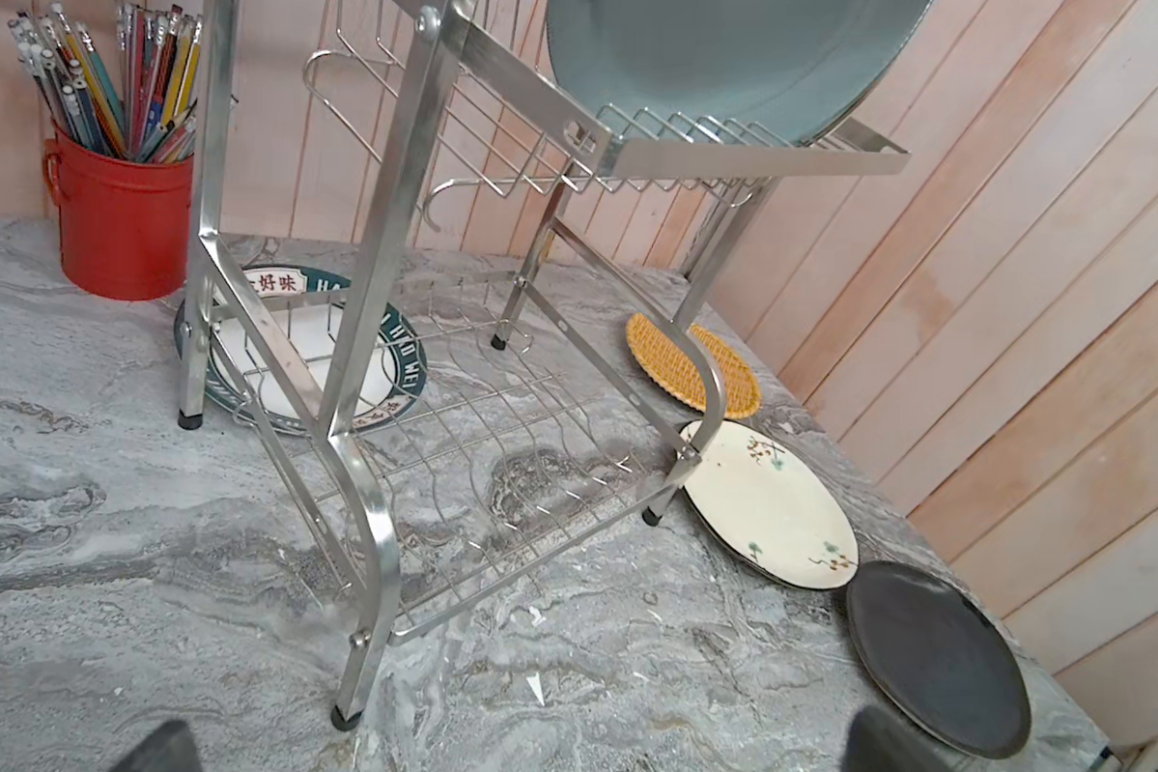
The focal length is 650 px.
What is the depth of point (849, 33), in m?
0.332
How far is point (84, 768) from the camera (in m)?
0.307
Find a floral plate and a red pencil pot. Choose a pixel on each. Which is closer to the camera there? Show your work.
Floral plate: pixel (762, 499), depth ≈ 65.0 cm
Red pencil pot: pixel (125, 205), depth ≈ 47.8 cm
Comparison: 47.8 < 65.0
Answer: red pencil pot
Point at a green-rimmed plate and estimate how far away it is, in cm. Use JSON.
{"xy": [395, 370], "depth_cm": 57.2}
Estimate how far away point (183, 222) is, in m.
0.524
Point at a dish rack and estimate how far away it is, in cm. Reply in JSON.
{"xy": [446, 499], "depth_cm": 50.3}
